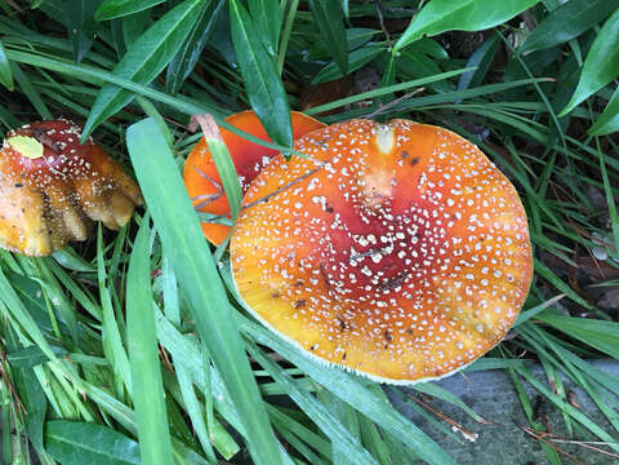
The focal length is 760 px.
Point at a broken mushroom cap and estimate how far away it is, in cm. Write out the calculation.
Location: (384, 249)
Edges: (235, 229), (531, 270)
Apparent span = √((531 − 235)² + (270 − 229)²) = 299 px
True span ≈ 17.0 cm
Distance from the camera = focal length × true span / apparent span = 760 × 17.0 / 299 = 43.2 cm
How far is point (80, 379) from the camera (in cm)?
47.5
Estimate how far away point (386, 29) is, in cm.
55.2
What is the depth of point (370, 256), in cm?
44.7
